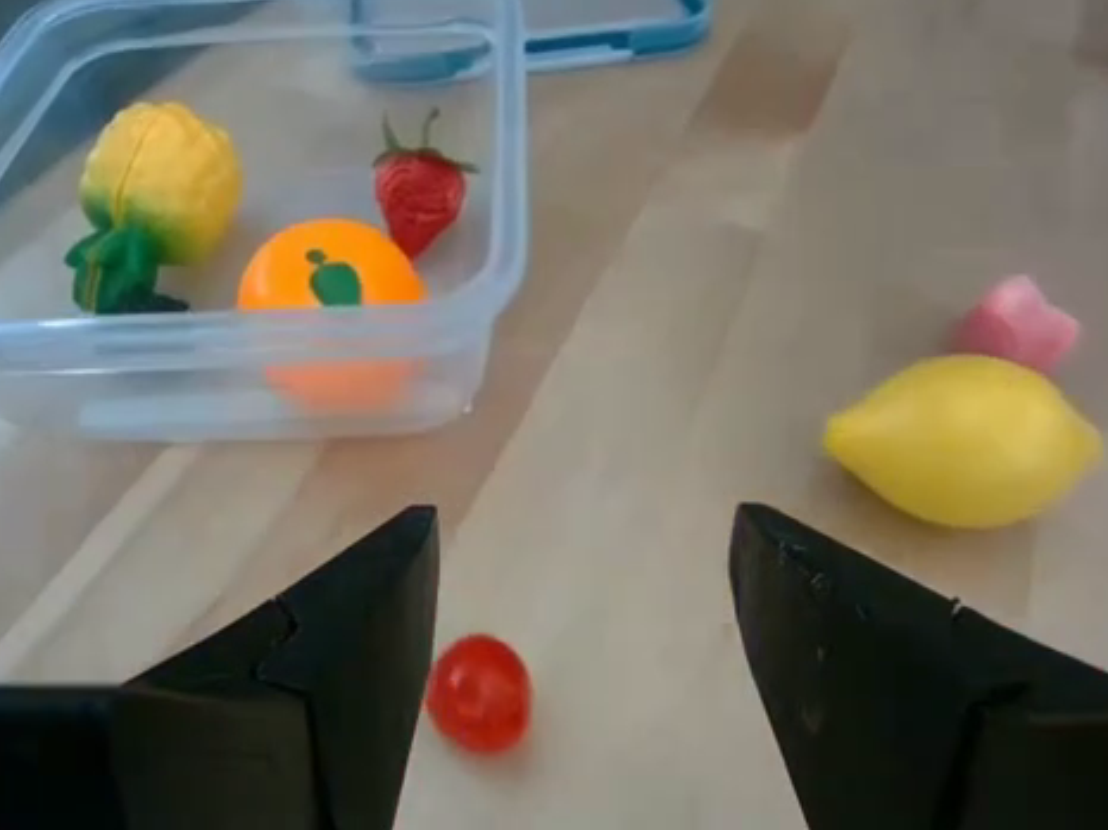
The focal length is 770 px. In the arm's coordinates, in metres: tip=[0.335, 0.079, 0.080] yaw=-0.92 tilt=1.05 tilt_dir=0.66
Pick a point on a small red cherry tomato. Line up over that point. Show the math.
Small red cherry tomato: pixel (481, 686)
Spot straight below the gripper: (554, 740)
Offset right in the image ≈ -0.016 m
Offset up in the image ≈ 0.005 m
Image right, in the arm's axes = (cos(yaw), sin(yaw)) = (cos(-0.92), sin(-0.92)) = (0.606, -0.796)
Image up, in the arm's axes = (-sin(yaw), cos(yaw)) = (0.796, 0.606)
Move = offset right × image right + offset up × image up = -0.016 × (0.606, -0.796) + 0.005 × (0.796, 0.606) = (-0.006, 0.016) m
Target = tip + move = (0.335, 0.079) + (-0.006, 0.016) = (0.329, 0.095) m
Distance to move = √((-0.006)² + 0.016²) = 0.017 m
Lined up before moving (within 0.02 m)? 0.017 < 0.02, so yes
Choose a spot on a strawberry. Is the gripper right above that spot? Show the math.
Strawberry: pixel (417, 177)
Spot straight below the gripper: (554, 740)
Offset right in the image ≈ -0.039 m
Offset up in the image ≈ 0.173 m
Image right, in the arm's axes = (cos(yaw), sin(yaw)) = (cos(-0.92), sin(-0.92)) = (0.606, -0.796)
Image up, in the arm's axes = (-sin(yaw), cos(yaw)) = (0.796, 0.606)
Move = offset right × image right + offset up × image up = -0.039 × (0.606, -0.796) + 0.173 × (0.796, 0.606) = (0.114, 0.136) m
Target = tip + move = (0.335, 0.079) + (0.114, 0.136) = (0.449, 0.215) m
Distance to move = √(0.114² + 0.136²) = 0.177 m
Lined up (within 0.02 m)? 0.177 ≥ 0.02, so no
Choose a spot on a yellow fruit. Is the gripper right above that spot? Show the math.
Yellow fruit: pixel (966, 441)
Spot straight below the gripper: (554, 740)
Offset right in the image ≈ 0.098 m
Offset up in the image ≈ 0.054 m
Image right, in the arm's axes = (cos(yaw), sin(yaw)) = (cos(-0.92), sin(-0.92)) = (0.606, -0.796)
Image up, in the arm's axes = (-sin(yaw), cos(yaw)) = (0.796, 0.606)
Move = offset right × image right + offset up × image up = 0.098 × (0.606, -0.796) + 0.054 × (0.796, 0.606) = (0.102, -0.045) m
Target = tip + move = (0.335, 0.079) + (0.102, -0.045) = (0.437, 0.034) m
Distance to move = √(0.102² + (-0.045)²) = 0.111 m
Lined up (within 0.02 m)? 0.111 ≥ 0.02, so no
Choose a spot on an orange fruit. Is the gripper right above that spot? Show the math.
Orange fruit: pixel (329, 262)
Spot straight below the gripper: (554, 740)
Offset right in the image ≈ -0.055 m
Offset up in the image ≈ 0.104 m
Image right, in the arm's axes = (cos(yaw), sin(yaw)) = (cos(-0.92), sin(-0.92)) = (0.606, -0.796)
Image up, in the arm's axes = (-sin(yaw), cos(yaw)) = (0.796, 0.606)
Move = offset right × image right + offset up × image up = -0.055 × (0.606, -0.796) + 0.104 × (0.796, 0.606) = (0.049, 0.107) m
Target = tip + move = (0.335, 0.079) + (0.049, 0.107) = (0.384, 0.186) m
Distance to move = √(0.049² + 0.107²) = 0.118 m
Lined up (within 0.02 m)? 0.118 ≥ 0.02, so no
